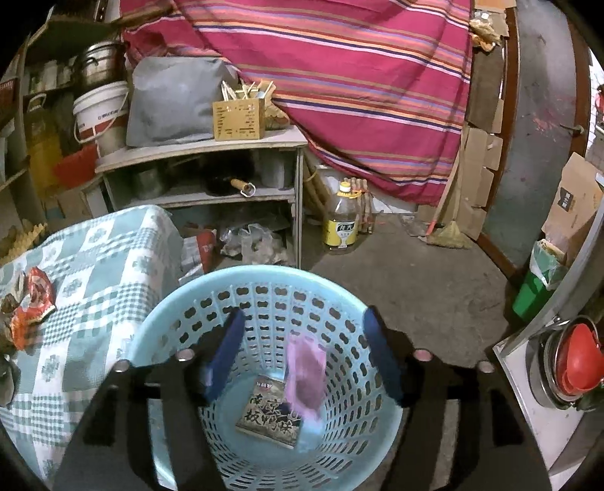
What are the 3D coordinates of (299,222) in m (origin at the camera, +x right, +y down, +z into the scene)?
(-0.011, -0.089, 0.805)

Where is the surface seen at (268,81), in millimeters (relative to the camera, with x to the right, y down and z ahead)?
(-133, -652, 737)

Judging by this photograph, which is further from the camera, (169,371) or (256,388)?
(256,388)

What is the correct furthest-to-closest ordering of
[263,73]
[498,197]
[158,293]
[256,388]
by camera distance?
1. [498,197]
2. [263,73]
3. [256,388]
4. [158,293]

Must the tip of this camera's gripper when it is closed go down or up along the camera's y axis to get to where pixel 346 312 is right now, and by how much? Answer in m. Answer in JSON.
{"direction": "down", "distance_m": 0.031}

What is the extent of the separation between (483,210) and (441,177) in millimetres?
349

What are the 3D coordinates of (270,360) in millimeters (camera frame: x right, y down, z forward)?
(-53, 184, 348)

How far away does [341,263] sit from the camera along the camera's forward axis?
104.1 centimetres

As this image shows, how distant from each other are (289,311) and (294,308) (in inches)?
0.41

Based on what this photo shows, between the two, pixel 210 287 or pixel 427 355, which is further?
pixel 210 287

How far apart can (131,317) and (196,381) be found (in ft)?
0.724

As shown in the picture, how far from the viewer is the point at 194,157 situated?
2.564ft

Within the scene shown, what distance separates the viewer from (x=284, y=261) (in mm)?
1006

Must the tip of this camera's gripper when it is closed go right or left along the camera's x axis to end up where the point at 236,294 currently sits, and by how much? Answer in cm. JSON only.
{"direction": "left", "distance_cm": 8.0}

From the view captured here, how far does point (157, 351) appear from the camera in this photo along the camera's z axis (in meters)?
0.183

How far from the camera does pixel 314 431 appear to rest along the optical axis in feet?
0.868

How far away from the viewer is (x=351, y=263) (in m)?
1.044

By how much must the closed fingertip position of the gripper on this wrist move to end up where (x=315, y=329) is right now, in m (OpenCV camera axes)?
(0.015, 0.067, 0.152)

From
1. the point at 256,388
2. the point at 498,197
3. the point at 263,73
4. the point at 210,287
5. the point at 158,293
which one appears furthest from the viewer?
the point at 498,197

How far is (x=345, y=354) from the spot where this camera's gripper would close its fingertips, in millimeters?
159

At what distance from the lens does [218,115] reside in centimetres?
59.4

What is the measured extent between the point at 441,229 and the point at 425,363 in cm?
139.9

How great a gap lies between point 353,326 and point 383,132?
1.030m

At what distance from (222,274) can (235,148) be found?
1.617ft

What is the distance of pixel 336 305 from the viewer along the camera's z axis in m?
0.243

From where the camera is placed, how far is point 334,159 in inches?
42.28

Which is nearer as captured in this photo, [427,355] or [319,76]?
[427,355]
